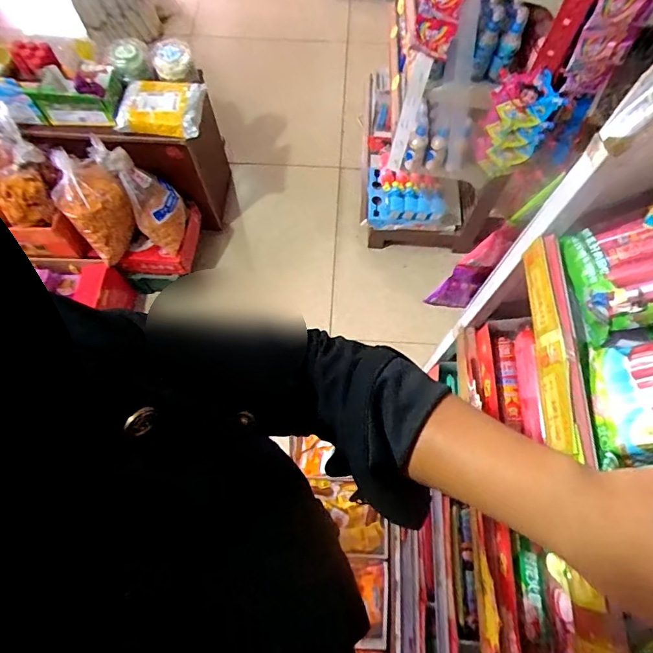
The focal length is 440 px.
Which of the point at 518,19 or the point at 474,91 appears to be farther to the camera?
the point at 474,91

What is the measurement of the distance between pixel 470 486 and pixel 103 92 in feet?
5.215

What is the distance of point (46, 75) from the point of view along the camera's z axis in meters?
1.487

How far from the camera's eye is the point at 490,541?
506mm

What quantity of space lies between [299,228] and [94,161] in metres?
0.874

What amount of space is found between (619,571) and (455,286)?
1.228ft

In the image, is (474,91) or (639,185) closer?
(639,185)

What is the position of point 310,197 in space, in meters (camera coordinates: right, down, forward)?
(-0.071, -0.572, 1.969)

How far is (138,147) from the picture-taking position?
149.8 centimetres

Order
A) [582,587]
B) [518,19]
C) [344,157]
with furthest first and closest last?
[344,157] → [518,19] → [582,587]

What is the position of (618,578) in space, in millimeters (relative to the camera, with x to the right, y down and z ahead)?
(168, 145, 255)

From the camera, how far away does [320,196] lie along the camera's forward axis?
1971 mm

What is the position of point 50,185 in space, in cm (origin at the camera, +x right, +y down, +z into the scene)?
(-86.2, -44.1, 138.3)

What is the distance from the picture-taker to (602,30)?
0.853 meters

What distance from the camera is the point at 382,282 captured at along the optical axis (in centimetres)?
190.7

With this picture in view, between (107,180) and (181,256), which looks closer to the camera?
(107,180)

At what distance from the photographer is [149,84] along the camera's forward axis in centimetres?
147.3

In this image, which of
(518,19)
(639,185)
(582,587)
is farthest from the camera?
(518,19)

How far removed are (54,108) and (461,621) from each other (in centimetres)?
171.8

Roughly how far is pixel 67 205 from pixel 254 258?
82.8 cm

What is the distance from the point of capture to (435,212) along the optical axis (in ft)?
5.073

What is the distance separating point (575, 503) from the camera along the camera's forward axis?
0.259 metres

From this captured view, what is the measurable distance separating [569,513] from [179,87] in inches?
64.94
